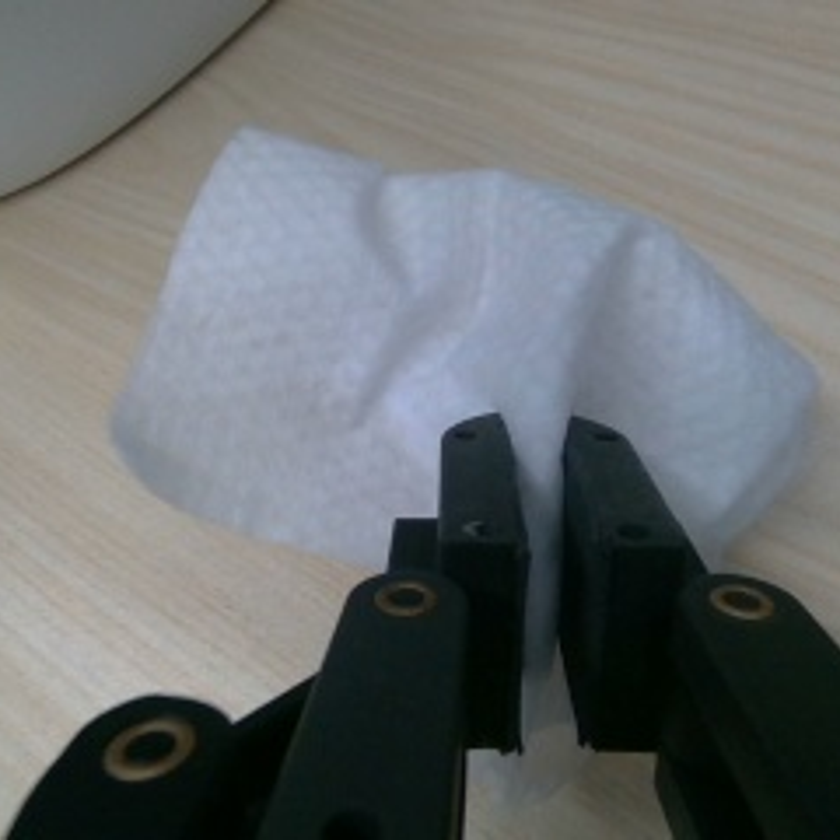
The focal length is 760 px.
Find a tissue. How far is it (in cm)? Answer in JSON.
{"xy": [446, 379], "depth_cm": 11.0}
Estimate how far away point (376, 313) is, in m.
0.116
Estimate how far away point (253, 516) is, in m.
0.118
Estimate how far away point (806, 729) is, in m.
0.052
